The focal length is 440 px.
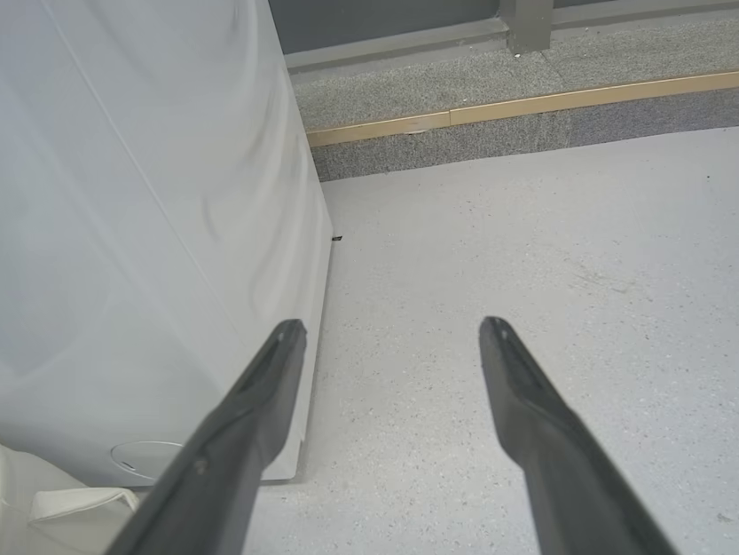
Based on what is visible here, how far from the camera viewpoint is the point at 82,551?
376 mm

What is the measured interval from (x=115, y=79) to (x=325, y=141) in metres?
0.653

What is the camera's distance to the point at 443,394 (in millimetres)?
541

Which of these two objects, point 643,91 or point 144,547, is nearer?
point 144,547

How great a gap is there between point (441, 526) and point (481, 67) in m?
0.895

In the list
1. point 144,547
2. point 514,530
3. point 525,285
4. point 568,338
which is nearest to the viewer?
point 144,547

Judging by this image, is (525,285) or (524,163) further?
(524,163)

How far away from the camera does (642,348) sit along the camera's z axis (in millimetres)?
536

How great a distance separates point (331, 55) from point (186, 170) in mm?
843

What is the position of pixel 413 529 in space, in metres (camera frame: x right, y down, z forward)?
(0.044, 0.254, 0.442)

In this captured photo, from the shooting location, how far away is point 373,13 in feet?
3.279

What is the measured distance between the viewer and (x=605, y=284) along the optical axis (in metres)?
0.616

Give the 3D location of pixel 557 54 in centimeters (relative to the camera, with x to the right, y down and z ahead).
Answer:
(41.7, -49.6, 93.3)

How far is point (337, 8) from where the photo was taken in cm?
99.3

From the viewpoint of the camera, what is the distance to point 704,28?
35.80 inches

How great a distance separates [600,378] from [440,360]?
0.641 feet

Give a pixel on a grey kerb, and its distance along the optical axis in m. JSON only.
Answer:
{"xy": [625, 119], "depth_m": 0.840}

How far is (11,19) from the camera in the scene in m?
0.188
